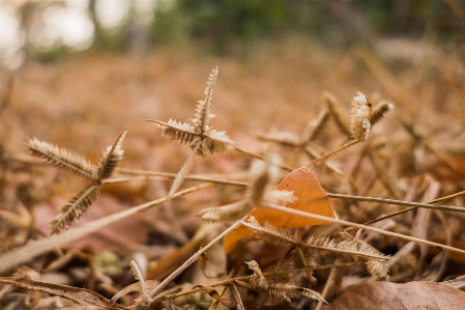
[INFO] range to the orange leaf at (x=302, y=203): 4 inches
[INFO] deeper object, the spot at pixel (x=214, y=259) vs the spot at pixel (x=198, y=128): the spot at pixel (x=214, y=259)
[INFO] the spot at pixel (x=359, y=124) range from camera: 4 inches
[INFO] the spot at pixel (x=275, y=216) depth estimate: 4 inches
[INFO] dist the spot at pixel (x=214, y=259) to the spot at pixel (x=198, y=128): 2 inches
